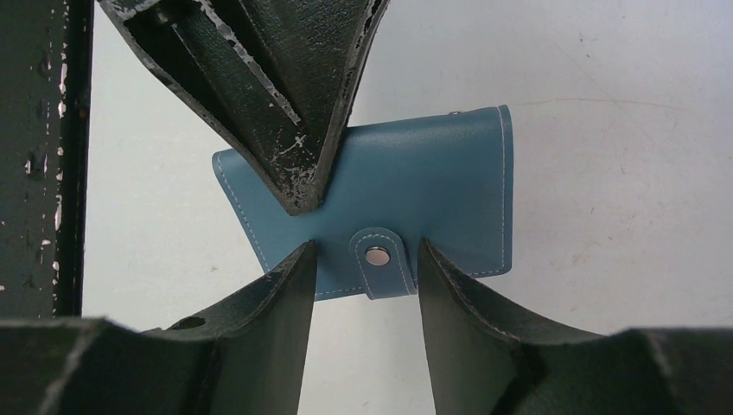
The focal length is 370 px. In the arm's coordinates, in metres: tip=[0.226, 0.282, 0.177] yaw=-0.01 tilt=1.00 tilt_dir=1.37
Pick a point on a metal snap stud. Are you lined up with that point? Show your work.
Metal snap stud: at (378, 254)
Where the gripper would land if it went straight down: (365, 249)
Offset right in the image ~ 0.003 m
Offset up in the image ~ -0.002 m
Image right, in the arm's axes = (cos(yaw), sin(yaw)) = (cos(-0.01), sin(-0.01)) = (1.000, -0.010)
Image up, in the arm's axes = (-sin(yaw), cos(yaw)) = (0.010, 1.000)
Move = offset right * image right + offset up * image up = 0.003 * (1.000, -0.010) + (-0.002) * (0.010, 1.000) = (0.003, -0.002) m
New position = tip + move = (0.226, 0.282) + (0.003, -0.002) = (0.229, 0.280) m
Distance to move = sqrt(0.003**2 + (-0.002)**2) = 0.004 m
Lined up (within 0.02 m)? 0.004 < 0.02, so yes
